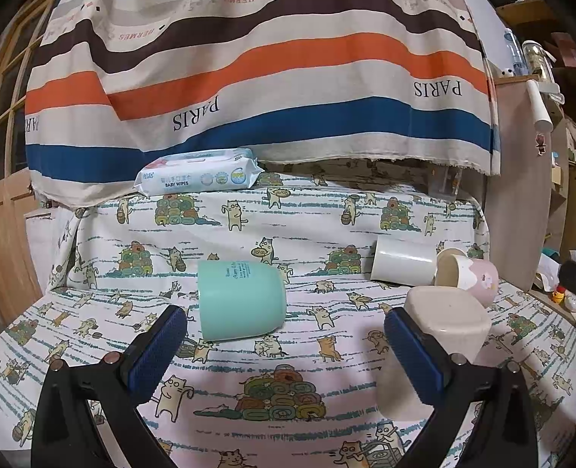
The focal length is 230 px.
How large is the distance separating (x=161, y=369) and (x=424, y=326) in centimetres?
14.5

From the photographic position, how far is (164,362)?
78 mm

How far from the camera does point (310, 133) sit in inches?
15.92

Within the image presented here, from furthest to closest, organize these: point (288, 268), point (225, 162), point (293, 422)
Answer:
point (288, 268) → point (225, 162) → point (293, 422)

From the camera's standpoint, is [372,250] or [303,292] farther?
[372,250]

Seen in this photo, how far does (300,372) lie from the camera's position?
201 millimetres

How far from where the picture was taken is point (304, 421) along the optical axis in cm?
14.6

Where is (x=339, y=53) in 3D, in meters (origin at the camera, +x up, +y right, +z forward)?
(0.334, 0.096, 0.330)

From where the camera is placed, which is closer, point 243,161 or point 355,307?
point 355,307

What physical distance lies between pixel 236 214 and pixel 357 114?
272 mm

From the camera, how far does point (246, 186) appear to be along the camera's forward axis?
37.3 centimetres

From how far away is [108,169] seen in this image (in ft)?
1.052

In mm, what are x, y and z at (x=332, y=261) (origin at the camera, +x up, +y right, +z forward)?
(-51, 83, 431)

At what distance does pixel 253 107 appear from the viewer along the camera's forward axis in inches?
15.25

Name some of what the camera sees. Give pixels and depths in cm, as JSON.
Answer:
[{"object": "striped hanging cloth", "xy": [266, 81], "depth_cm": 36.4}, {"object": "mint green cup", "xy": [242, 300], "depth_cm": 21.7}, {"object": "beige cup", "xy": [443, 328], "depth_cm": 11.2}]

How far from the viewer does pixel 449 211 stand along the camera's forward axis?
1.461 ft

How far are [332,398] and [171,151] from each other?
49.5 cm

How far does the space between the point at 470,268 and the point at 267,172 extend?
0.417 meters
